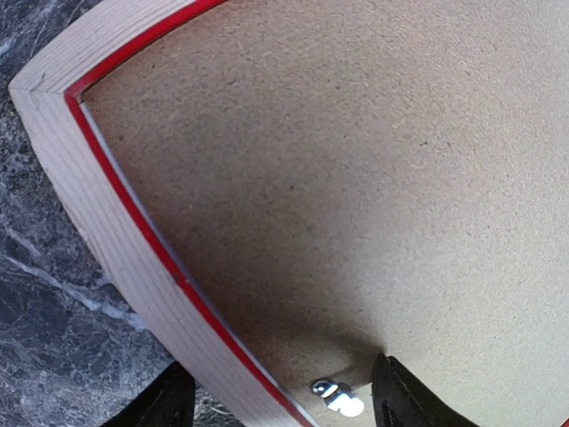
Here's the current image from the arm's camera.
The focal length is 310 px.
[request] How much reach is still needed along the approach axis to get level with the brown backing board near [350, 169]?
A: 21 millimeters B: 6 millimeters C: 3 millimeters D: 11 millimeters
[reply] A: 21 millimeters
[request] Can you confirm the jaws are lined up with the brown backing board near [350, 169] to within 30 millimeters?
A: Yes B: No
[reply] B: No
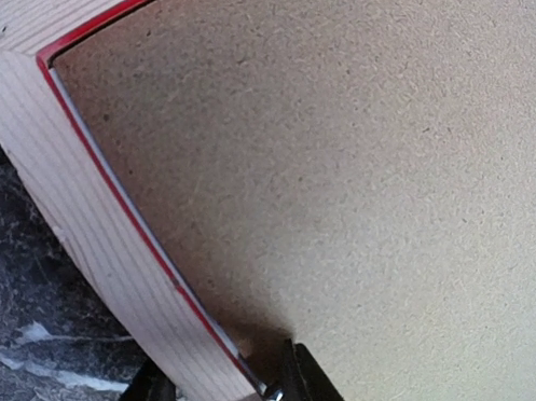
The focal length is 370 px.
[request] How much reach is still needed along the approach axis to get level with the brown backing board near [332, 122]?
A: 43 millimeters B: 23 millimeters
[reply] B: 23 millimeters
[request] Can you confirm the jaws are lined up with the brown backing board near [332, 122] to within 30 millimeters?
A: Yes B: No
[reply] B: No
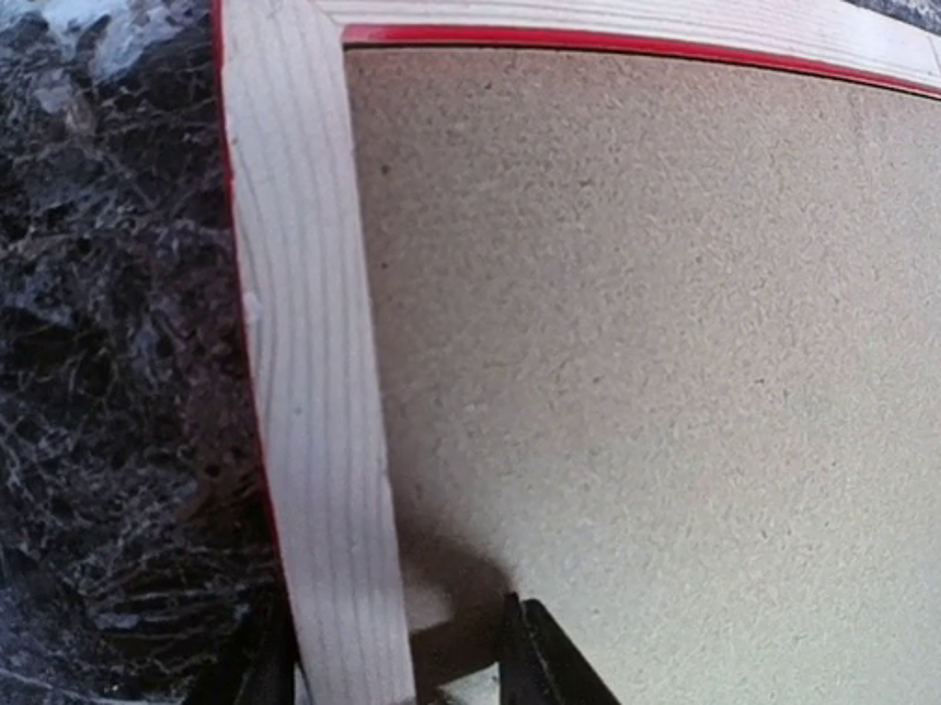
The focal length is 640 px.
[request] How much reach is still needed along the approach axis to get level with the brown backing board near [681, 292]?
A: 18 millimeters B: 54 millimeters C: 31 millimeters
[reply] C: 31 millimeters
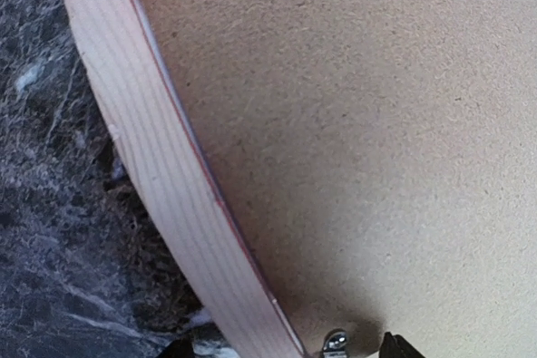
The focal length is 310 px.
[request] How much reach is still needed along the approach axis to get level with the small metal clip? A rough figure will do.
[reply] 8 millimeters
